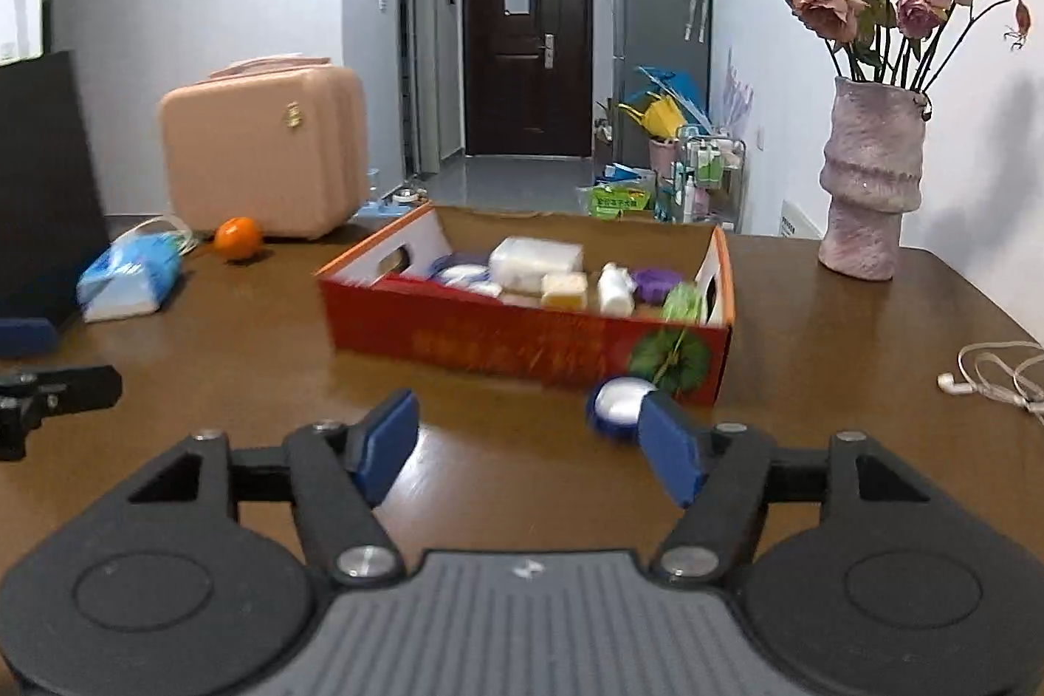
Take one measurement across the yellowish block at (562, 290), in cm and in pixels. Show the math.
True size ≈ 4.2 cm
Edge pixels: (541, 290), (587, 291)
Size in pixels = √((587 - 541)² + (291 - 290)²) = 46 px
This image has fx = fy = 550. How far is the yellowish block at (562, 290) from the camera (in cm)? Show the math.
Distance from the camera = focal length × true size / size in pixels = 550 × 4.2 / 46 = 50.2 cm
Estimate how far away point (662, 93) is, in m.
2.77
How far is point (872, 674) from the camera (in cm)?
3.5
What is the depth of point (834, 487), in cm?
7.3
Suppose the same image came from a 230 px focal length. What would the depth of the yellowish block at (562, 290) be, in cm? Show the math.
Distance from the camera = focal length × true size / size in pixels = 230 × 4.2 / 46 = 21.0 cm
